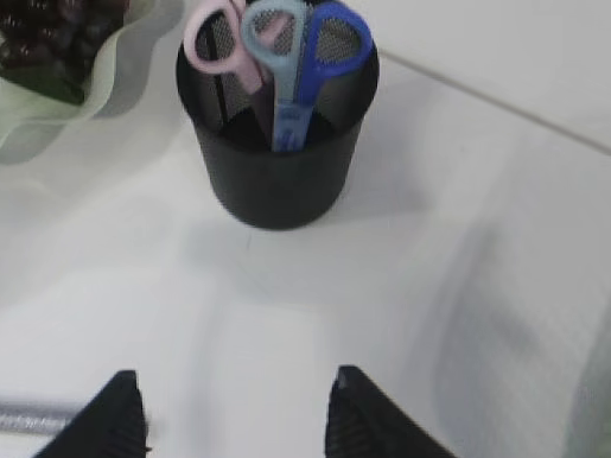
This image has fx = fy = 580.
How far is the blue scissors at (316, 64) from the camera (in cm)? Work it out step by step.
Physical span ~ 4.0 cm
Opposite edges: (274, 76), (371, 49)
Span in the image = sqrt((371 - 274)**2 + (76 - 49)**2) = 101 px
Distance from the camera = focal length * physical span / span in the image = 580 * 4.0 / 101 = 23.0 cm
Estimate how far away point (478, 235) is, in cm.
31.8
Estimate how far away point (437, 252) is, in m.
0.32
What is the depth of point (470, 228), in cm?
32.0
